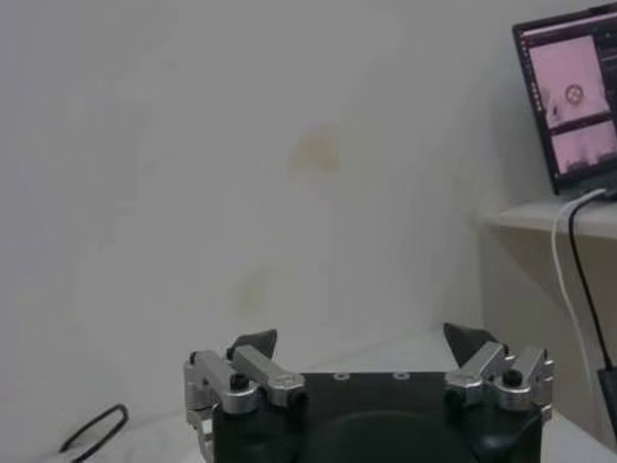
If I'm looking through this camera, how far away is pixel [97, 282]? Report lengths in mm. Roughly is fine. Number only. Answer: 610
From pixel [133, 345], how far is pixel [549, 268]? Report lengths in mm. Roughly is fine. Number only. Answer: 692
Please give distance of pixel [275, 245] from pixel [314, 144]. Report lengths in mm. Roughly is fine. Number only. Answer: 165
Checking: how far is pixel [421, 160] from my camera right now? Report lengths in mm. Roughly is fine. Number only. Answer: 658
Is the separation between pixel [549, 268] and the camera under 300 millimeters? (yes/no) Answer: No.
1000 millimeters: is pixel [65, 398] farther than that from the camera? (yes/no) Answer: No.
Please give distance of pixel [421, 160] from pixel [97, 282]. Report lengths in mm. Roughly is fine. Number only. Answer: 518
